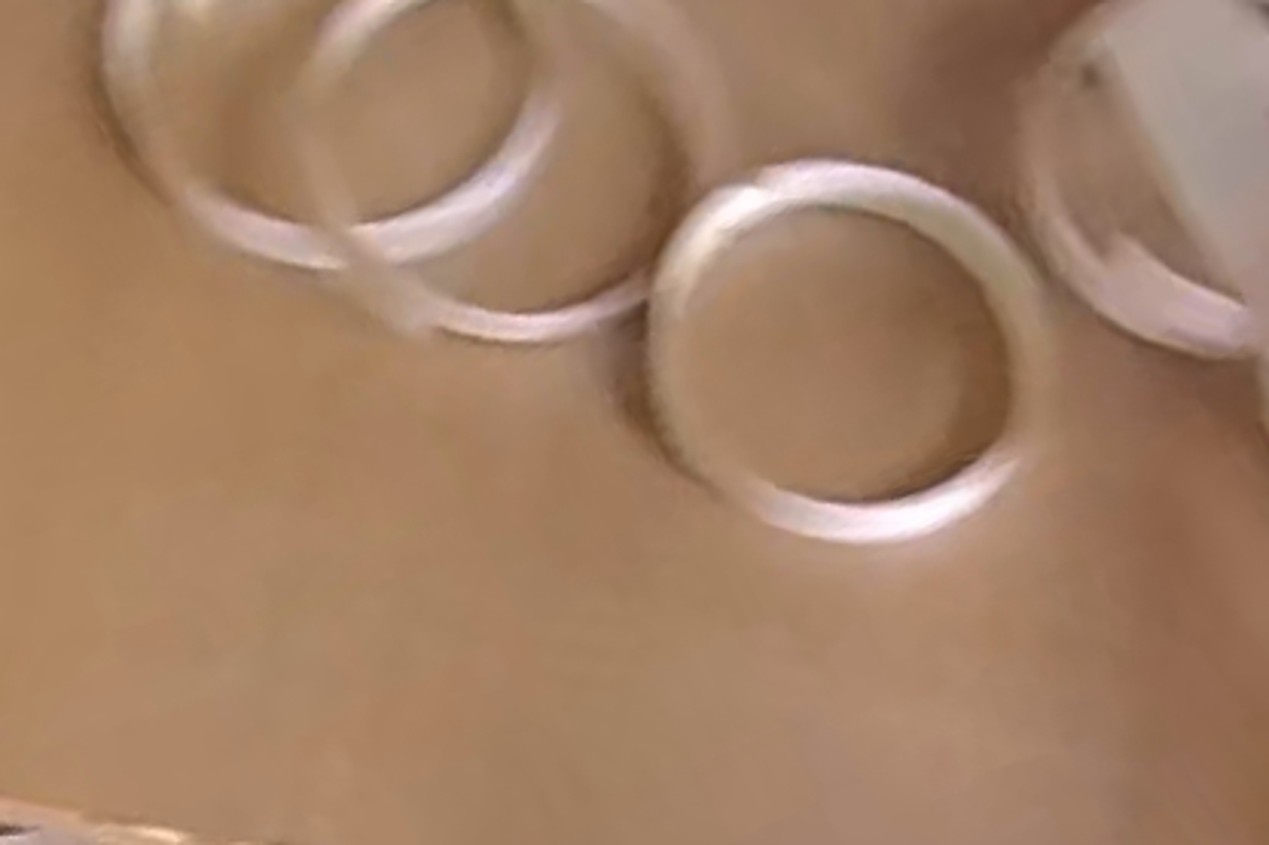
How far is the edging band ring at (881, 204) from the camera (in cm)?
56.9
